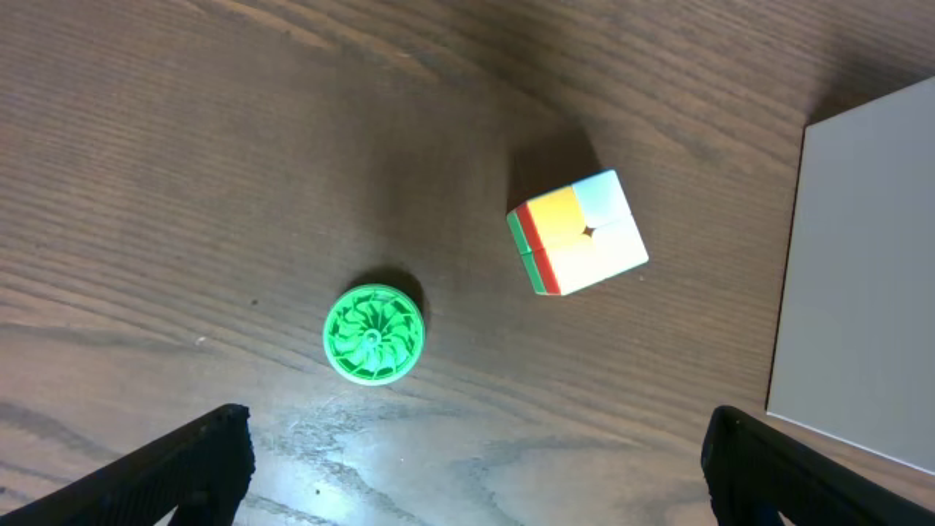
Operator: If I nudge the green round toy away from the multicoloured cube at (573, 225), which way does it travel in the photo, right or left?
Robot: left
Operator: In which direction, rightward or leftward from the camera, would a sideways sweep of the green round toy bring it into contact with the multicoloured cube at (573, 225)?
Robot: rightward
